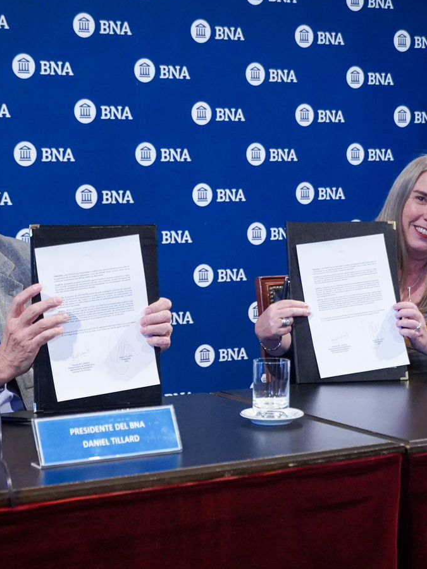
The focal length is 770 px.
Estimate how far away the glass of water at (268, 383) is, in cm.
156.5
